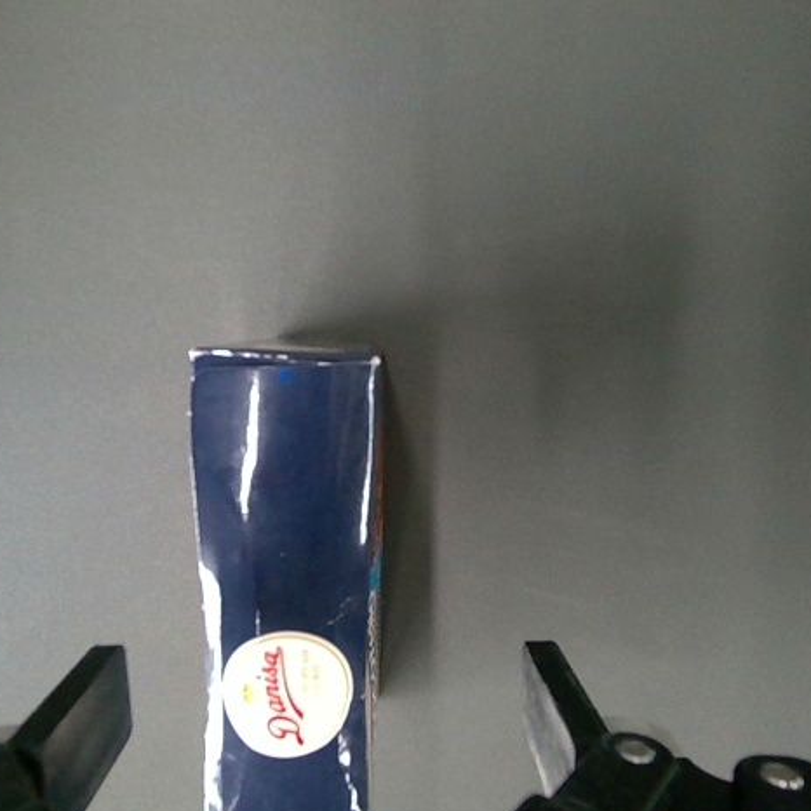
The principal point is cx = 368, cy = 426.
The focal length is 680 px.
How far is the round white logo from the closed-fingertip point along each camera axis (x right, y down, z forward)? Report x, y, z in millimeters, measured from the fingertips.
-5, 6, -14
